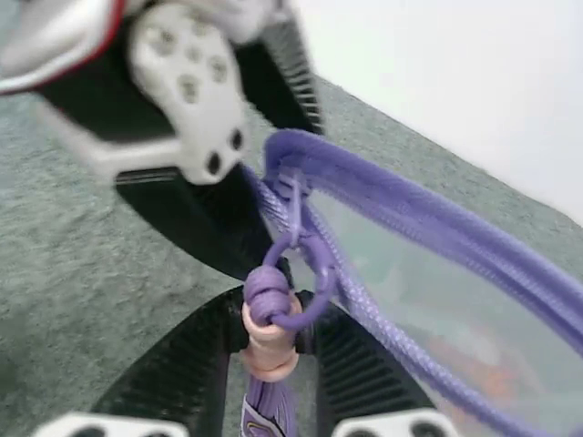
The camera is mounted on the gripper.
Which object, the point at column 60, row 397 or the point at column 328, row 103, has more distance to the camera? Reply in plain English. Comparing how far the point at column 60, row 397 and the point at column 328, row 103 are from the camera, the farther is the point at column 328, row 103.
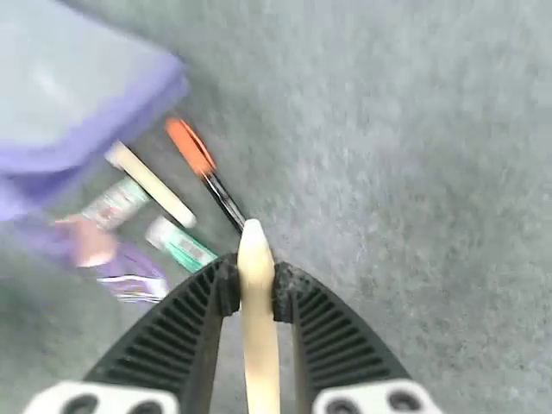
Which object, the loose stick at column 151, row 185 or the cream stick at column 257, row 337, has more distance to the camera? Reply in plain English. Comparing how far the loose stick at column 151, row 185 and the cream stick at column 257, row 337 are from the camera, the farther is the loose stick.
